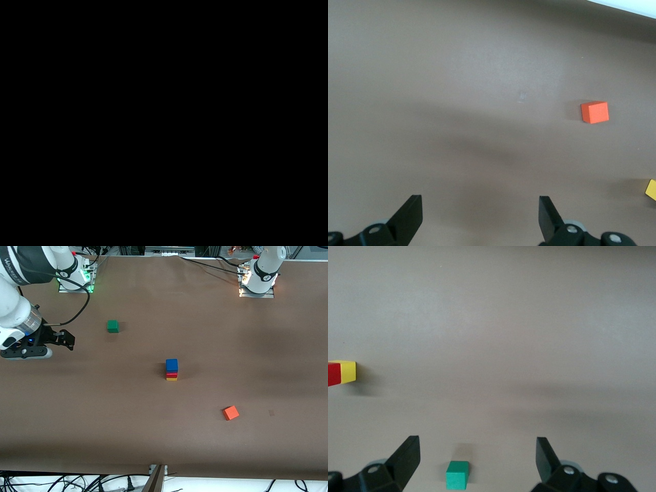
Input: Gripper needs to go left or right to reach the red block located at [333, 374]?
Output: Left
Input: What distance along the pointing axis separates the jaws from the red block located at [333, 374]? (Unit: cm)
Output: 28.5 centimetres
